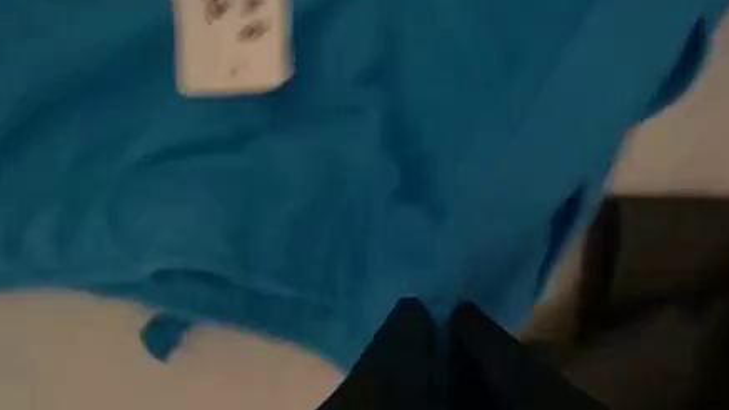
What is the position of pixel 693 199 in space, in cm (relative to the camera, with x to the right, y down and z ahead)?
(11.4, -0.2, 17.8)

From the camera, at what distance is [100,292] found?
0.650 feet

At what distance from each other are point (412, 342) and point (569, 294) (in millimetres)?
124

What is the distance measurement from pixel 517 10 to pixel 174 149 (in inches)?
4.90

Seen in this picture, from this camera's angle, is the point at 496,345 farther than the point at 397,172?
No

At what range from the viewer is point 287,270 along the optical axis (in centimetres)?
18.4

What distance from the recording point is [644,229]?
6.90 inches

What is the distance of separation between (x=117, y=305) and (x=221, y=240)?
0.167ft

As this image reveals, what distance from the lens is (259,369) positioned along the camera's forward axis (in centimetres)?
19.9

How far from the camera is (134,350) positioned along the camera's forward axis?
202mm

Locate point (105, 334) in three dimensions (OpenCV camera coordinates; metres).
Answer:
(-0.095, 0.048, 0.202)

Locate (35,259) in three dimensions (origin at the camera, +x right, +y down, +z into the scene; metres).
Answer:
(-0.113, 0.019, 0.193)

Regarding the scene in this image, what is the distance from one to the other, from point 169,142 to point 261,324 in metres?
0.070

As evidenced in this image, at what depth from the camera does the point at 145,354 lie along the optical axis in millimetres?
202

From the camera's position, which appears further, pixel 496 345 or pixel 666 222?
pixel 666 222

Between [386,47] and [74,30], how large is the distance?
10.6 cm

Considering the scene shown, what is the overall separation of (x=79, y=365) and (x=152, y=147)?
8.7cm

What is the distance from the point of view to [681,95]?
189 mm

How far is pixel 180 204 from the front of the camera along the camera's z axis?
0.188 metres

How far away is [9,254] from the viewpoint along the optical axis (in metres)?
0.193

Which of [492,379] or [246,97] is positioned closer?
[492,379]
